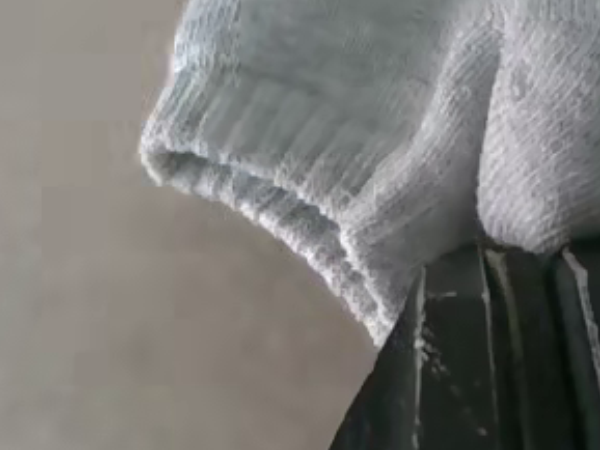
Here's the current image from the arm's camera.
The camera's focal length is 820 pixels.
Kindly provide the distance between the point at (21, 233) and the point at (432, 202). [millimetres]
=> 67
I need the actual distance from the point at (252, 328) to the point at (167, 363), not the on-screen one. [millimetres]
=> 13
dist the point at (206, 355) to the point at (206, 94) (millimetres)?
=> 34
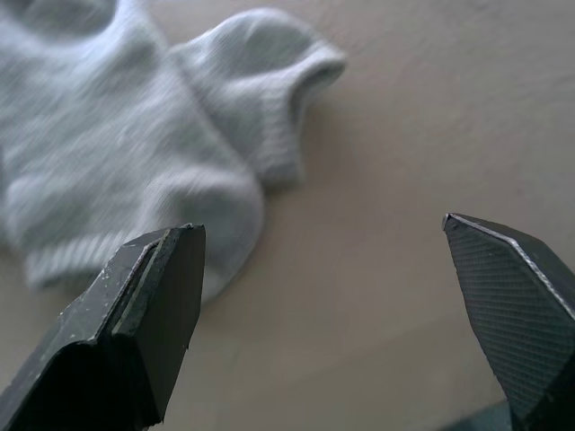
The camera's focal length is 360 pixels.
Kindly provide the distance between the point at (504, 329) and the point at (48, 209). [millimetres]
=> 139
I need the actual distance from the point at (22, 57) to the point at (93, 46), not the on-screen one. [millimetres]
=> 29
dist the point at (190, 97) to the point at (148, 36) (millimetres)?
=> 34
